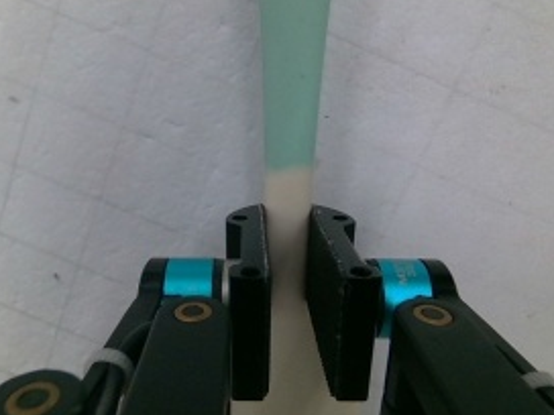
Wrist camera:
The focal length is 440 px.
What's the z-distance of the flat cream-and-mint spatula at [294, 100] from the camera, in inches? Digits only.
3.3
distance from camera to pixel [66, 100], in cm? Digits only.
10.7
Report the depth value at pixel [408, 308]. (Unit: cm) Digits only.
7.3
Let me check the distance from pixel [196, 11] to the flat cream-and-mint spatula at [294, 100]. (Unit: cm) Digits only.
3.9
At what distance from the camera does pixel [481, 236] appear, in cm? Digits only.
11.7
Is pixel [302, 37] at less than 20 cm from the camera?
yes
